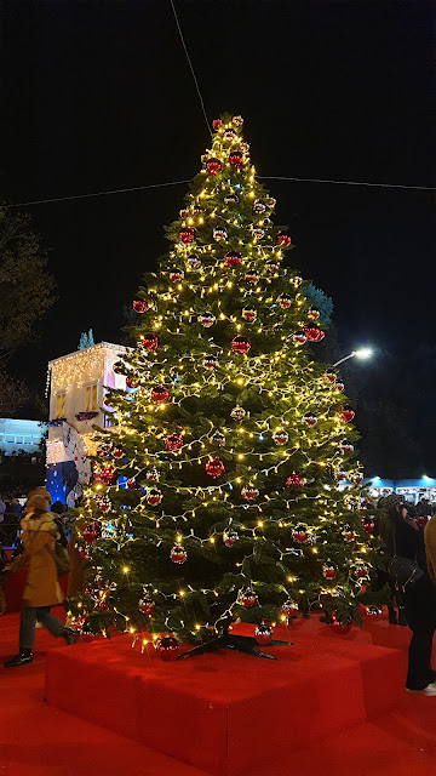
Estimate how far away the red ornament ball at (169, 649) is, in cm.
471.5
